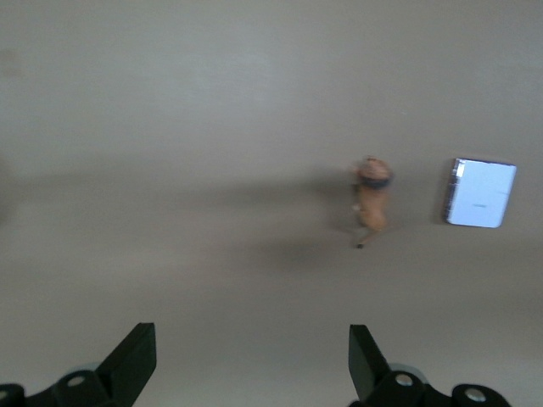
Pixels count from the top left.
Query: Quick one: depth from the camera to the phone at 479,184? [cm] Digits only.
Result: 42.5
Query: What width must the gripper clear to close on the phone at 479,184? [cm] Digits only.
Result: 8.4
